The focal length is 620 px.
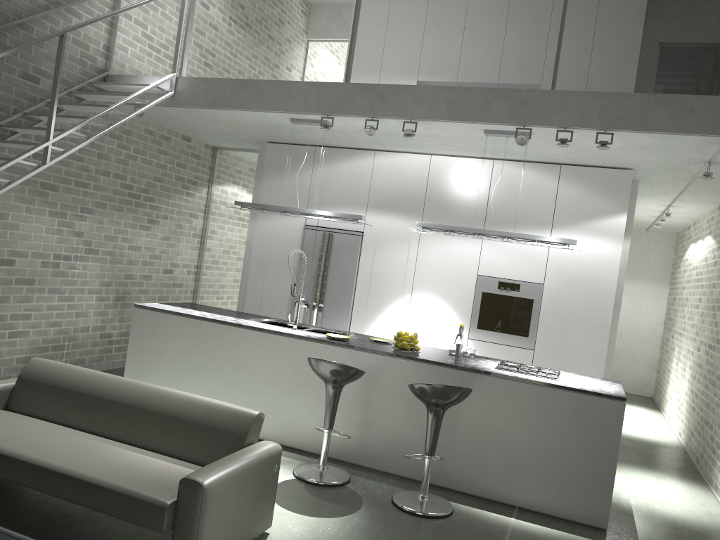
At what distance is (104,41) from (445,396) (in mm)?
5227

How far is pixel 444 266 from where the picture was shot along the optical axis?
690 cm

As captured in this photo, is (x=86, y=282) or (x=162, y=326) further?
(x=86, y=282)

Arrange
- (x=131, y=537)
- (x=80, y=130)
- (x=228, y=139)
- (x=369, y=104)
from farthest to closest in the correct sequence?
1. (x=228, y=139)
2. (x=80, y=130)
3. (x=369, y=104)
4. (x=131, y=537)

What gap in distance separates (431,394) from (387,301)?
2862 mm

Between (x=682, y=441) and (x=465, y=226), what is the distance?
4.04 m

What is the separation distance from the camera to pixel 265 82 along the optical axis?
6.04 meters

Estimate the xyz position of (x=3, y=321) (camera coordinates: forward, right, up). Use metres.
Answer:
(5.94, -3.40, -0.49)

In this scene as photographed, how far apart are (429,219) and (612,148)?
211 cm

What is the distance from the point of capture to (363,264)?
722 cm

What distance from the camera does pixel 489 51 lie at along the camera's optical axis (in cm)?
895

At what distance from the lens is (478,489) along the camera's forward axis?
4.81m

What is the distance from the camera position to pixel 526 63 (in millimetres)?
8762

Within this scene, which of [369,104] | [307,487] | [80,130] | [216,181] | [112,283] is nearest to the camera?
[307,487]

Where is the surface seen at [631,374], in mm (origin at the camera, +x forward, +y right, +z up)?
(11419, 4977, -1912)

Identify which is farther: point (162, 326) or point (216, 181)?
point (216, 181)

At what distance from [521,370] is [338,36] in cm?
755

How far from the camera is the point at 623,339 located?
11491 mm

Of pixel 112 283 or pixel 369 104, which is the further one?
pixel 112 283

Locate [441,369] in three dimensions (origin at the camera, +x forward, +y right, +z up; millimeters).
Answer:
(4943, 644, -789)

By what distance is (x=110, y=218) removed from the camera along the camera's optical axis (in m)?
7.06

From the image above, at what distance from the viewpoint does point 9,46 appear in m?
5.61

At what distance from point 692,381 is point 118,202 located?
7.27 meters
